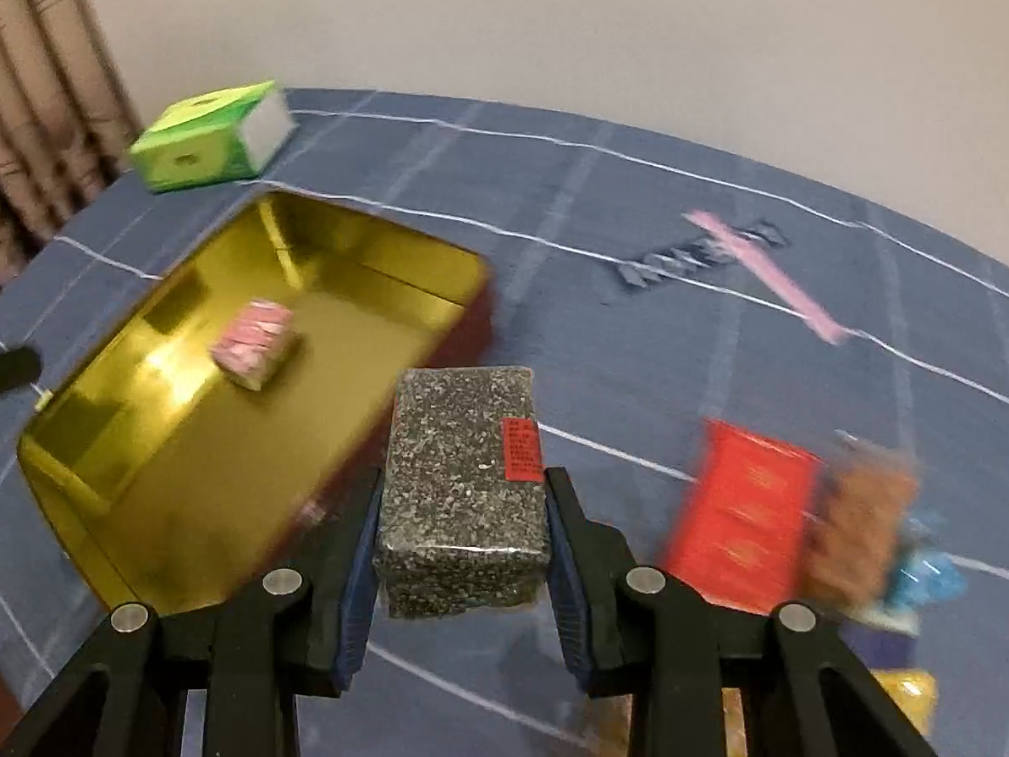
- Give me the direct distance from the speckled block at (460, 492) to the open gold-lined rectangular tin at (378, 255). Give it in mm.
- 224 millimeters
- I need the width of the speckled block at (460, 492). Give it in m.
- 0.033 meters
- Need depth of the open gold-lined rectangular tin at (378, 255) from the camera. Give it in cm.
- 30.6 centimeters
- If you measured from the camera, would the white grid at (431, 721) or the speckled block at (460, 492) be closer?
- The speckled block
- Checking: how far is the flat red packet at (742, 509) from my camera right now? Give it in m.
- 0.190 meters
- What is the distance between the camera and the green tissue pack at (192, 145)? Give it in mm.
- 395 millimeters
